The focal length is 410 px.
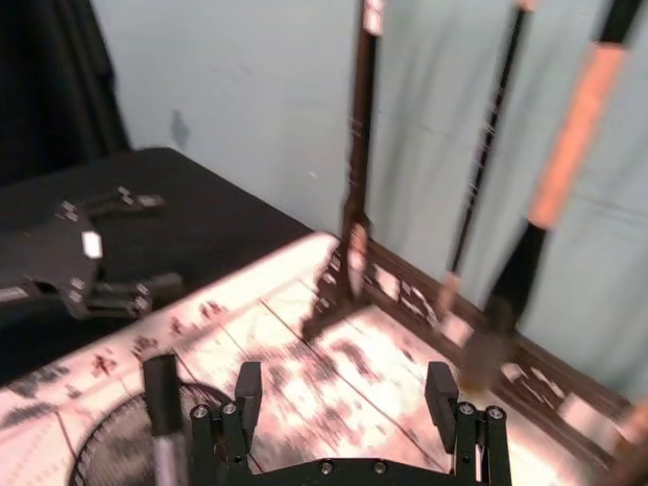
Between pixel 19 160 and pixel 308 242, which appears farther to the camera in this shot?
pixel 19 160

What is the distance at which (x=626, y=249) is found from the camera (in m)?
0.301

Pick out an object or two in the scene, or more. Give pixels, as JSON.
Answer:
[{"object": "water-based marker", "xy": [160, 396]}]

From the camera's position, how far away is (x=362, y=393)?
363mm

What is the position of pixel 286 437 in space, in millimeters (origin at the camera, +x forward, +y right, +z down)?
(327, -30, 156)

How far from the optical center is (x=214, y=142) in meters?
0.728

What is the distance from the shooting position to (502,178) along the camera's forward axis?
0.354 metres

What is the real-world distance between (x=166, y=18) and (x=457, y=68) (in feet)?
1.853

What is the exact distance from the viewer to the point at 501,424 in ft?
0.419

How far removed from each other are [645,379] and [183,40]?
752 millimetres

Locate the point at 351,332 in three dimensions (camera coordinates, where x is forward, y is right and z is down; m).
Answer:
(0.419, 0.028, 0.091)

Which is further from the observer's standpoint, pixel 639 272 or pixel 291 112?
pixel 291 112

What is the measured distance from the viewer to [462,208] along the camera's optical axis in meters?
0.393

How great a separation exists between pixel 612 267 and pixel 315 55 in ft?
1.194

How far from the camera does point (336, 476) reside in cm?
10.1

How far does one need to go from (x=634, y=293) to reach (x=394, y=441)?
0.216 metres

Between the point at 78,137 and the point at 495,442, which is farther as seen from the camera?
the point at 78,137

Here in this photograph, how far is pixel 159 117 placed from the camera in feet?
2.850
